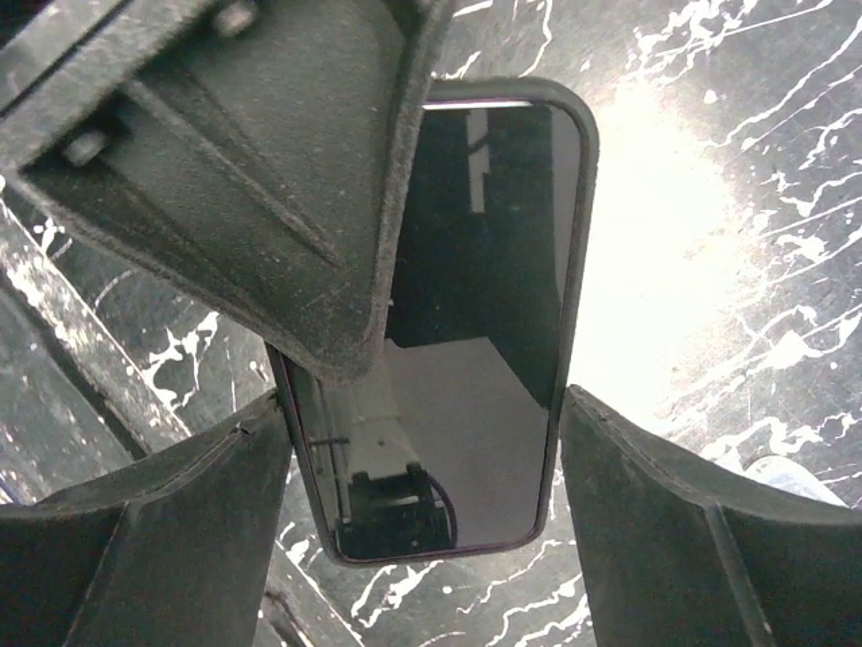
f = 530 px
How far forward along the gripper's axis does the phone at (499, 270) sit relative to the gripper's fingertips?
0.7 cm
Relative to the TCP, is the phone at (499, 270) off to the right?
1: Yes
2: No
1
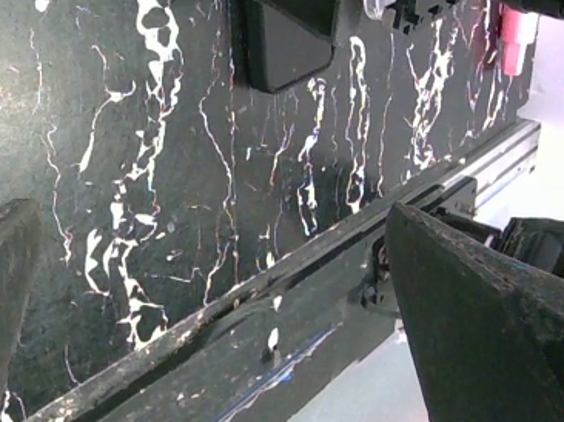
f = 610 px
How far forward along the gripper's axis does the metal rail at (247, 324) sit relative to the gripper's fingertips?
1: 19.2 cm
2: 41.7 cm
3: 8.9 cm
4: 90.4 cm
3
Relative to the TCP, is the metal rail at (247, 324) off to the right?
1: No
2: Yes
2
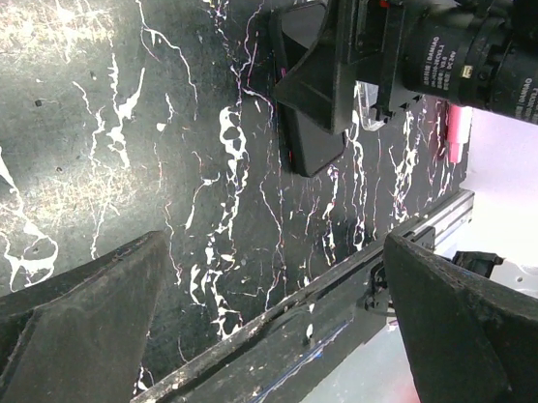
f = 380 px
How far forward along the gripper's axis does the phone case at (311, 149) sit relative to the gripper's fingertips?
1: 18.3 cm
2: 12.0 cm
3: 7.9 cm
1
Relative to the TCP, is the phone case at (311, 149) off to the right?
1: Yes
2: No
1
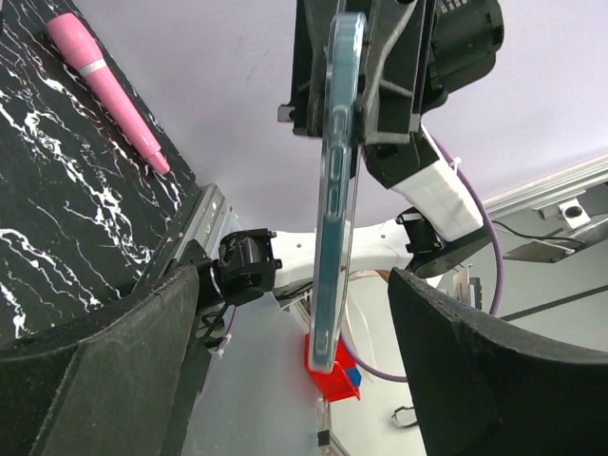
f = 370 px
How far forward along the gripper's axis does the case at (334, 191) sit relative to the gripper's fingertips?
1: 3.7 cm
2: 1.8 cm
2
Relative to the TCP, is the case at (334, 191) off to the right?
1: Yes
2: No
1
